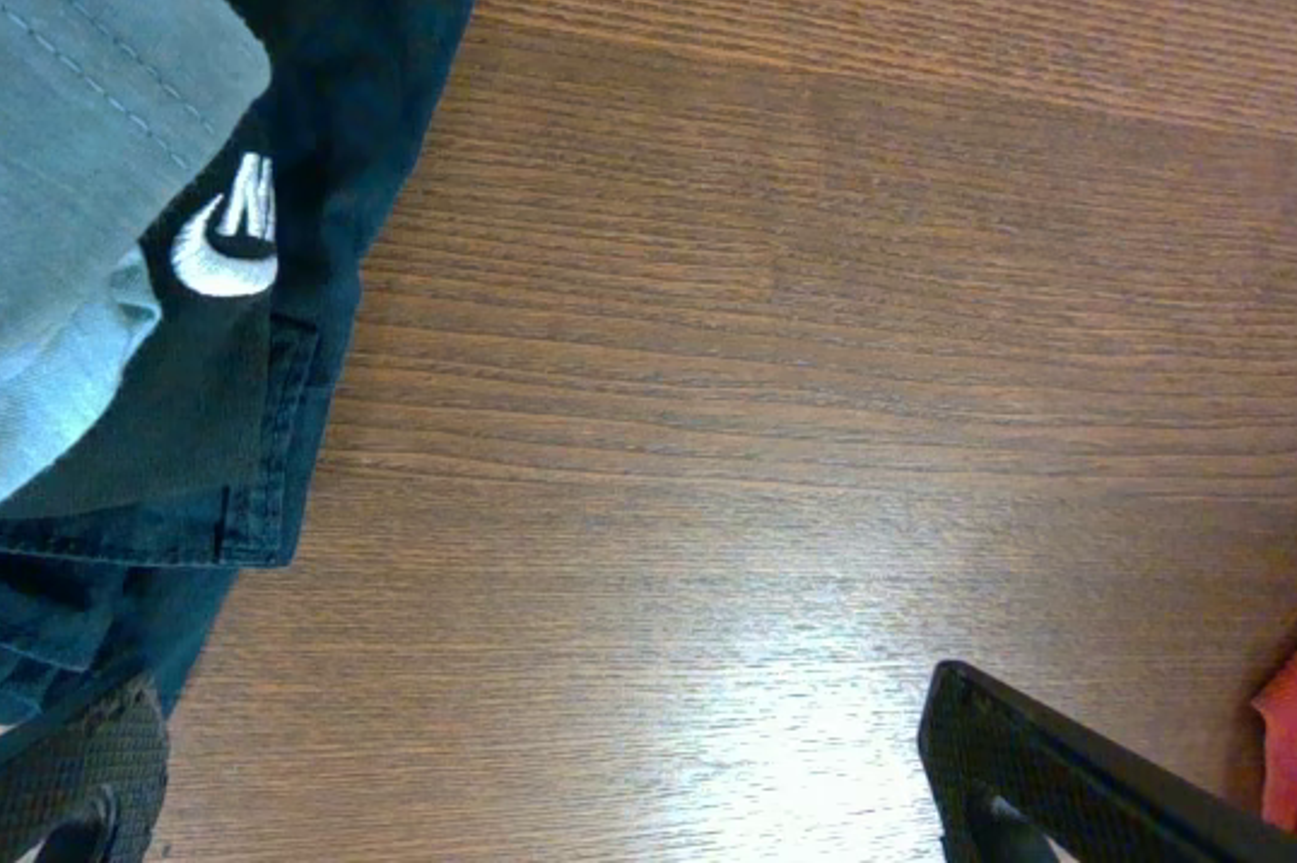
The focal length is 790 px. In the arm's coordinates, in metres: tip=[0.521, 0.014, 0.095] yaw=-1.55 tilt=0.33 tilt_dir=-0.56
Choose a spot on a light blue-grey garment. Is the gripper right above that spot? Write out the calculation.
Light blue-grey garment: pixel (3, 124)
Going straight down, the gripper lands at: (466, 491)
Offset right in the picture ≈ -0.061 m
Offset up in the picture ≈ 0.068 m
Picture right, in the arm's axes = (cos(yaw), sin(yaw)) = (cos(-1.55), sin(-1.55)) = (0.021, -1.000)
Picture up, in the arm's axes = (-sin(yaw), cos(yaw)) = (1.000, 0.021)
Move = offset right * picture right + offset up * picture up = -0.061 * (0.021, -1.000) + 0.068 * (1.000, 0.021) = (0.067, 0.062) m
Target = tip + move = (0.521, 0.014) + (0.067, 0.062) = (0.588, 0.076) m
Distance to move = sqrt(0.067^2 + 0.062^2) = 0.091 m
Lined up (within 0.02 m)? 0.091 >= 0.02, so no
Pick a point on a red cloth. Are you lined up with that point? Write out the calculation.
Red cloth: pixel (1274, 705)
Going straight down, the gripper lands at: (466, 491)
Offset right in the picture ≈ 0.268 m
Offset up in the picture ≈ -0.084 m
Picture right, in the arm's axes = (cos(yaw), sin(yaw)) = (cos(-1.55), sin(-1.55)) = (0.021, -1.000)
Picture up, in the arm's axes = (-sin(yaw), cos(yaw)) = (1.000, 0.021)
Move = offset right * picture right + offset up * picture up = 0.268 * (0.021, -1.000) + (-0.084) * (1.000, 0.021) = (-0.078, -0.270) m
Target = tip + move = (0.521, 0.014) + (-0.078, -0.270) = (0.443, -0.256) m
Distance to move = sqrt((-0.078)^2 + (-0.270)^2) = 0.281 m
Lined up (within 0.02 m)? 0.281 >= 0.02, so no
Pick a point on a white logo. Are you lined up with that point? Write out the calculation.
White logo: pixel (213, 273)
Going straight down, the gripper lands at: (466, 491)
Offset right in the picture ≈ -0.047 m
Offset up in the picture ≈ 0.052 m
Picture right, in the arm's axes = (cos(yaw), sin(yaw)) = (cos(-1.55), sin(-1.55)) = (0.021, -1.000)
Picture up, in the arm's axes = (-sin(yaw), cos(yaw)) = (1.000, 0.021)
Move = offset right * picture right + offset up * picture up = -0.047 * (0.021, -1.000) + 0.052 * (1.000, 0.021) = (0.051, 0.048) m
Target = tip + move = (0.521, 0.014) + (0.051, 0.048) = (0.572, 0.062) m
Distance to move = sqrt(0.051^2 + 0.048^2) = 0.070 m
Lined up (within 0.02 m)? 0.070 >= 0.02, so no
